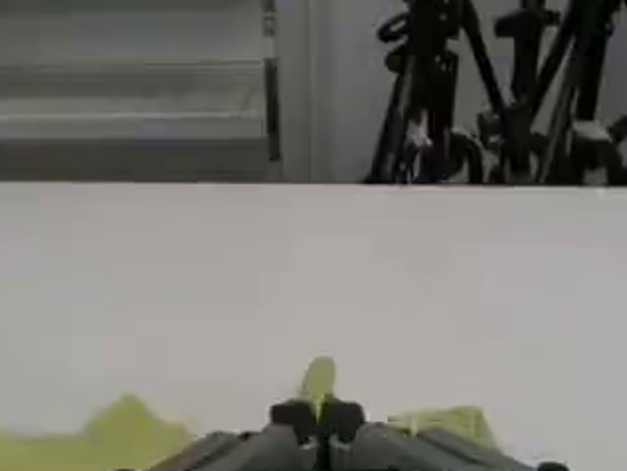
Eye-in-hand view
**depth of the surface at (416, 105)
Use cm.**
107.8

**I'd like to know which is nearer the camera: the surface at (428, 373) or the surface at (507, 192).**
surface at (428, 373)

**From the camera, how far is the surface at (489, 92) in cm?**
112.9

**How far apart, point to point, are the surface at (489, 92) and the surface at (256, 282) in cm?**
83.1

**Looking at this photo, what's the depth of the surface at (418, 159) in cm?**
108.4

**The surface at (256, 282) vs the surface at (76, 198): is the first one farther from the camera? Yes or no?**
No

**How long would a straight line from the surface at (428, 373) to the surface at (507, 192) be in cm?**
26.5

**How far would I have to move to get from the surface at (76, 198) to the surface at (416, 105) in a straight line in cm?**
66.1

